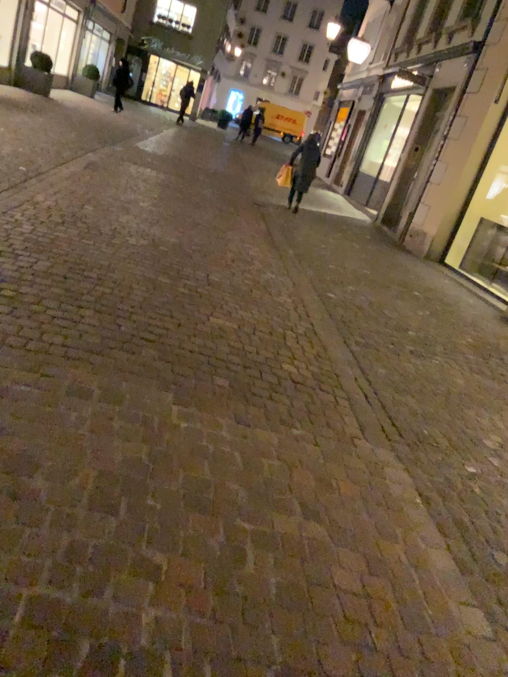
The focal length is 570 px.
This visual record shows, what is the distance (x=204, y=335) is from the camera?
350cm

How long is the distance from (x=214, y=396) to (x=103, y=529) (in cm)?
114

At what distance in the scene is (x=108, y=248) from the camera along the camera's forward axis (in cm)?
445

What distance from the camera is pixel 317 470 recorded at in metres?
2.50

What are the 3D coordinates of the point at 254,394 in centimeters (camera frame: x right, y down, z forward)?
(0, 33, 301)

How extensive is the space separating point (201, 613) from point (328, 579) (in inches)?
19.6

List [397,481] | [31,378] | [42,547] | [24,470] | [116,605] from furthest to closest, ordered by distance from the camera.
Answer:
[397,481], [31,378], [24,470], [42,547], [116,605]

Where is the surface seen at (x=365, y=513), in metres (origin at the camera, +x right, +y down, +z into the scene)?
(0.46, 0.75, 2.33)

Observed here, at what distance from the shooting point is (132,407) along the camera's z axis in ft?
8.00

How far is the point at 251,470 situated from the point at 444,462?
1.23m

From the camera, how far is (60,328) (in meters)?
2.93

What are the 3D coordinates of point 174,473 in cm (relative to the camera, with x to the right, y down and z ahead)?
(-29, 53, 212)

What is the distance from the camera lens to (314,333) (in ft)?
14.2

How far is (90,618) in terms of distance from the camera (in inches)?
56.9

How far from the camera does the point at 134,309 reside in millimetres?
3496

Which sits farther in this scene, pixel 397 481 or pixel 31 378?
pixel 397 481

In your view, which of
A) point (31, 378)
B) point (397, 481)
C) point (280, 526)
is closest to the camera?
point (280, 526)

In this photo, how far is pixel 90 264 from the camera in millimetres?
3984

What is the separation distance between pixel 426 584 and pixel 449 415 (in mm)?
1764

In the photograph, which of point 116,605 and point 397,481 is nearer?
point 116,605

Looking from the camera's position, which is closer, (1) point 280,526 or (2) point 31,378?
(1) point 280,526

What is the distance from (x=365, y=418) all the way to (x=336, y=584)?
144 centimetres

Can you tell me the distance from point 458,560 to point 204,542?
1.07 m
